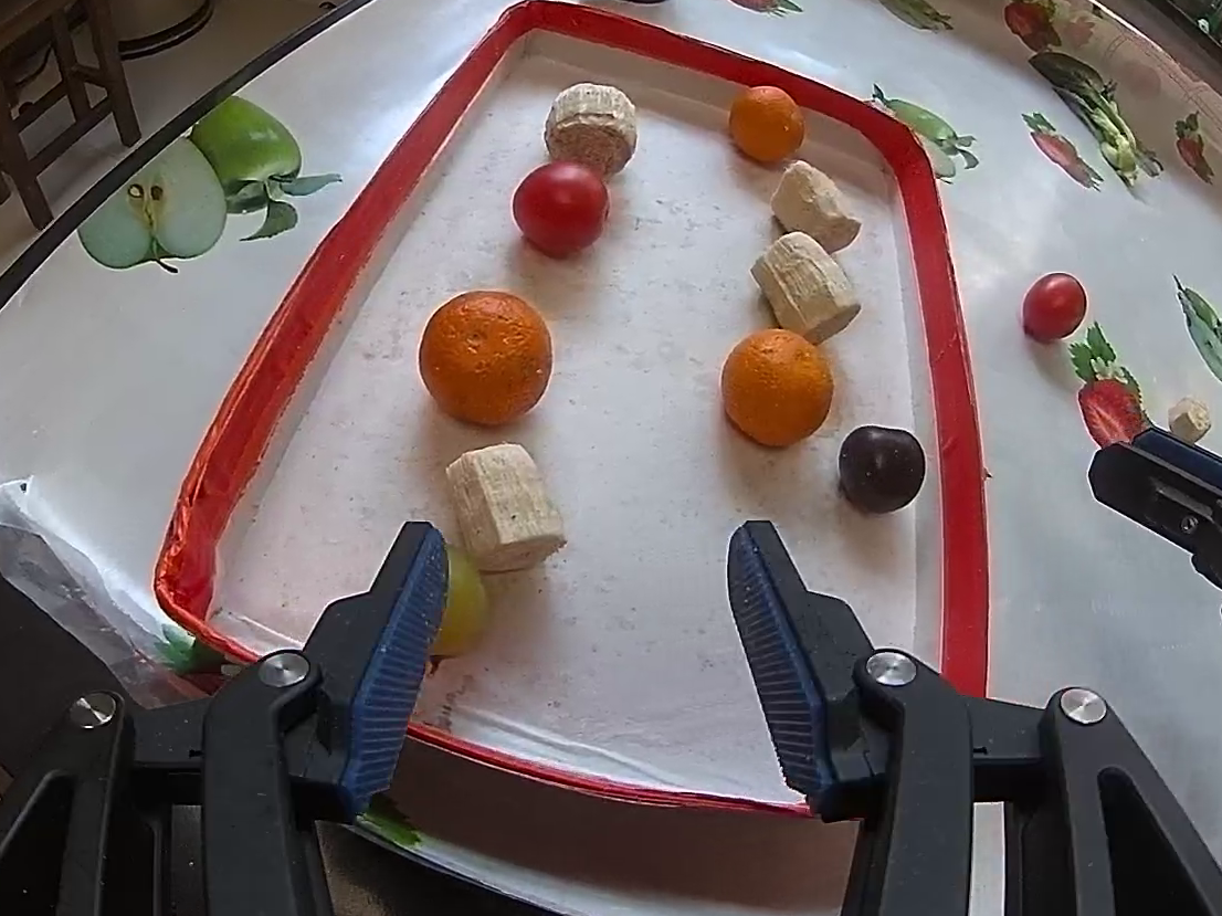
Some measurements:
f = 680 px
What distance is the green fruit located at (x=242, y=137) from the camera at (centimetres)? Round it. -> Its depth is about 23 centimetres.
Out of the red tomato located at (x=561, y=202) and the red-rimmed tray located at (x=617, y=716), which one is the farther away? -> The red tomato is further away.
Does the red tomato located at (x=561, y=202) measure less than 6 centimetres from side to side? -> yep
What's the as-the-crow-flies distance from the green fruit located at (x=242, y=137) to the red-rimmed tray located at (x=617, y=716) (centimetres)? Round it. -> Around 24 centimetres.
